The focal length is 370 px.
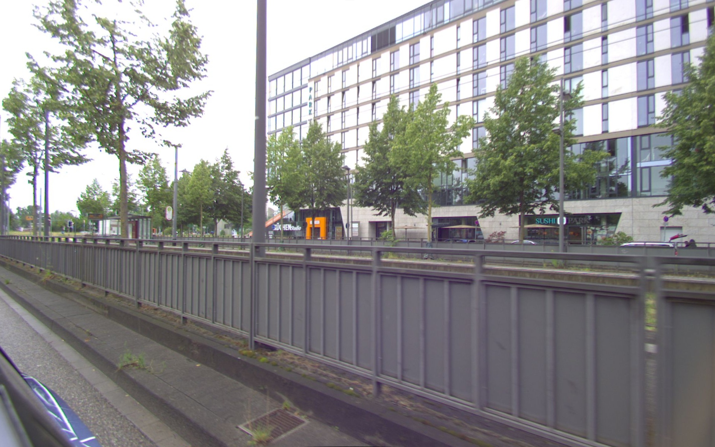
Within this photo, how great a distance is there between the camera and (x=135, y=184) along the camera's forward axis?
43002 millimetres

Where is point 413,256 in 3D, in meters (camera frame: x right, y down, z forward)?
(2.78, 1.51, 16.65)

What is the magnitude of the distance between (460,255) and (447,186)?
28.4 m

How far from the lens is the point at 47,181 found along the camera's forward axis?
10308 millimetres

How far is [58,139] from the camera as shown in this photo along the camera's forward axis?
15.1 metres

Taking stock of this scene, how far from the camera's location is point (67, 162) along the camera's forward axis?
14.5 metres

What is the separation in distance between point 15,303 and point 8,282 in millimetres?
2986

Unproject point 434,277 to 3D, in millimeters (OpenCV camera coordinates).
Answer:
(2664, 1722, 11938)

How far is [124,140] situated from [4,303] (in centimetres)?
428

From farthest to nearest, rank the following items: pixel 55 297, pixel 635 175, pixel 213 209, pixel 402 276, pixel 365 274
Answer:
1. pixel 213 209
2. pixel 635 175
3. pixel 365 274
4. pixel 402 276
5. pixel 55 297

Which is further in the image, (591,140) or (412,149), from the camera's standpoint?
(591,140)

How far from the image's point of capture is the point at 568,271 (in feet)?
33.3

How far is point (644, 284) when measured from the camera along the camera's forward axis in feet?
29.1

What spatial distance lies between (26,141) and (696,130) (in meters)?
27.9

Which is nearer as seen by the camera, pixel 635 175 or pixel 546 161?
pixel 546 161

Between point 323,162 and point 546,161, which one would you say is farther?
point 323,162

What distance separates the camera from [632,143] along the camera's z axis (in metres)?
31.2

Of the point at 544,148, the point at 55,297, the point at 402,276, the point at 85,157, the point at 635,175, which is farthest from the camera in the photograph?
the point at 635,175

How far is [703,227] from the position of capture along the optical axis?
92.2 ft

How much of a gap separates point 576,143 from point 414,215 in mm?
12593

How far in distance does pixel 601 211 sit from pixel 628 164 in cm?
430

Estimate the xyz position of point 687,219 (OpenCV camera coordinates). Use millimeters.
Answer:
(25904, -235, 28693)

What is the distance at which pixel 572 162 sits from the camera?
69.0 feet
